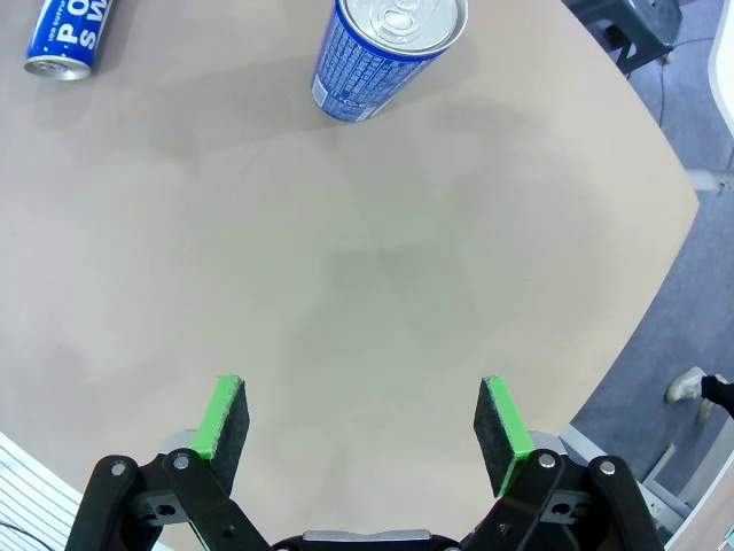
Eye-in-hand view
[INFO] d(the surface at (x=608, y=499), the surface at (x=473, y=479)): 29.7cm
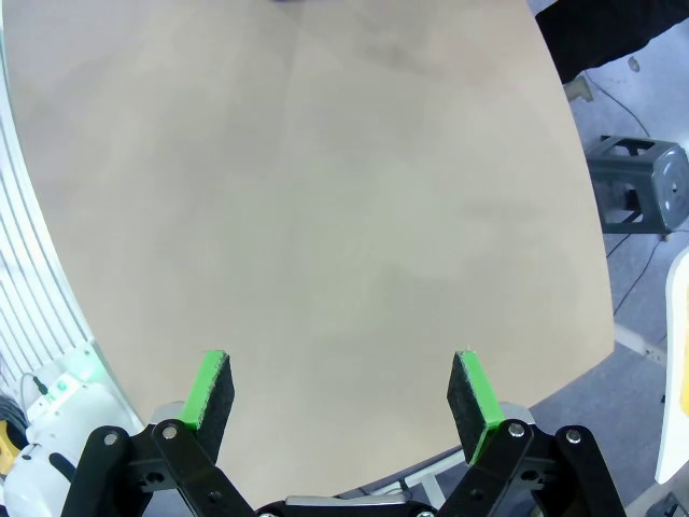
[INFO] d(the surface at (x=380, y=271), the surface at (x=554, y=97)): 29.0cm
